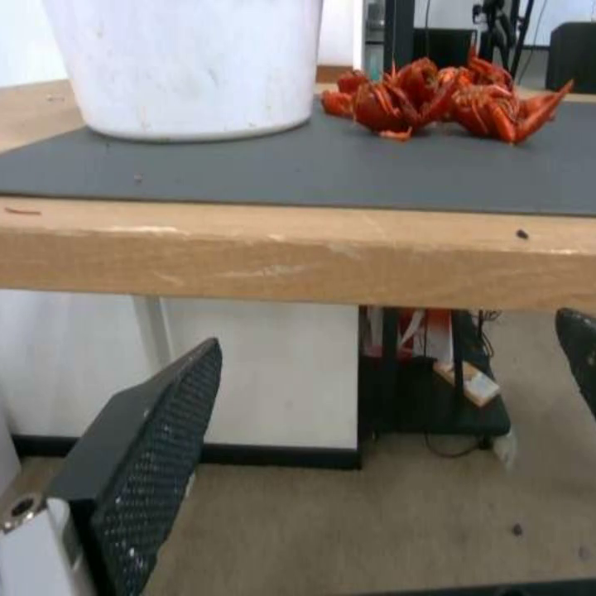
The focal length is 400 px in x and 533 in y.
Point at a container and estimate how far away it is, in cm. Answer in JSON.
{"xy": [161, 69], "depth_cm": 25.2}
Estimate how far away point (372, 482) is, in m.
1.05
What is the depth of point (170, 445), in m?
0.09
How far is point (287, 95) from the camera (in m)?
0.30
